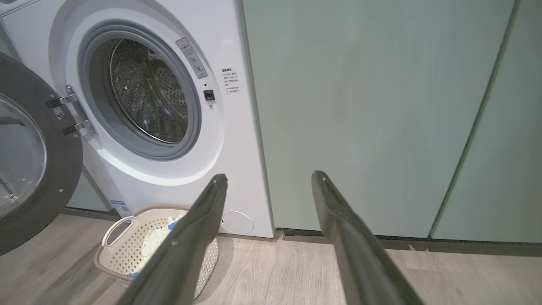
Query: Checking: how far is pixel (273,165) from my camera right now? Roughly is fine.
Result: about 0.50m
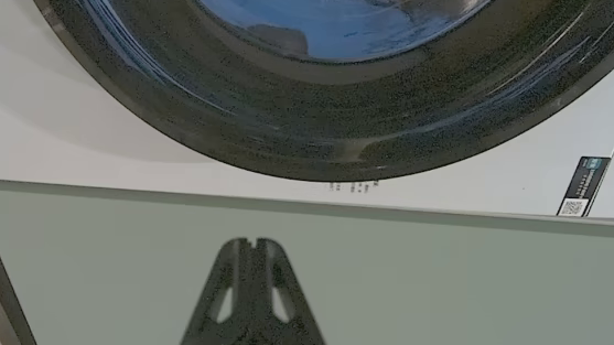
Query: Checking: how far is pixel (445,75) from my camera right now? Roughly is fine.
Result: about 0.42m
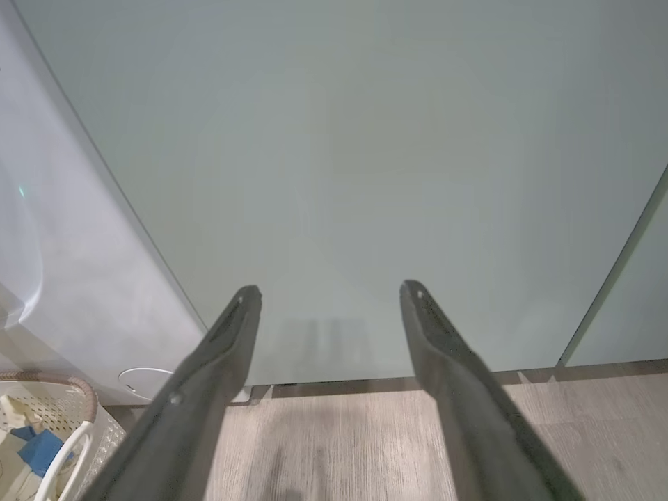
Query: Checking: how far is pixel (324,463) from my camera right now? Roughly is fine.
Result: about 0.46m
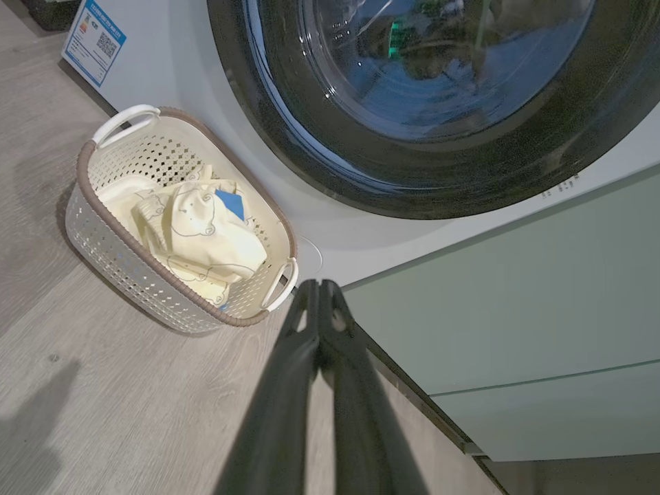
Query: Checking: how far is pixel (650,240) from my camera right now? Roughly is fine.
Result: about 0.45m
